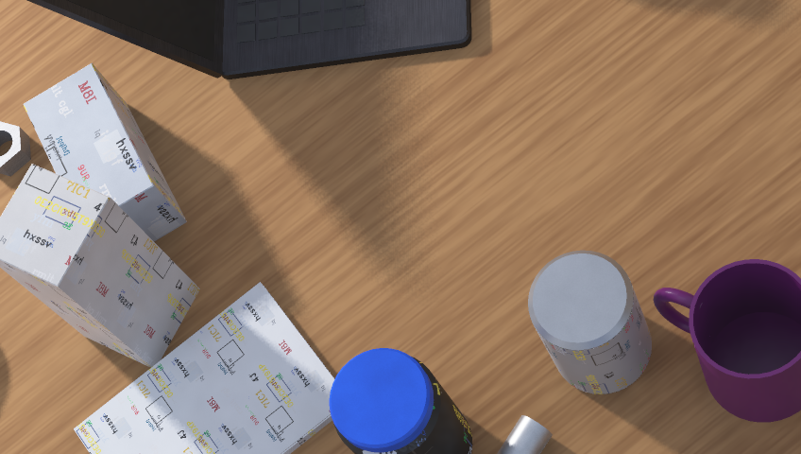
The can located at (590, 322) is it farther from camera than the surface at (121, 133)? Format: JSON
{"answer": false}

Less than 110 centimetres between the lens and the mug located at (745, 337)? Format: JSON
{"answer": false}

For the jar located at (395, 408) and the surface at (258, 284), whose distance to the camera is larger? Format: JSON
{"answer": "surface at (258, 284)"}

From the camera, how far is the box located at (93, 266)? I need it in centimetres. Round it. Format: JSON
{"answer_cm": 133}

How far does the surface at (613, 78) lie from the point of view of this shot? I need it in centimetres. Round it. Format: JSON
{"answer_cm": 147}

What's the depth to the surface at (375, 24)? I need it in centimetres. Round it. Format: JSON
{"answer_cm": 153}

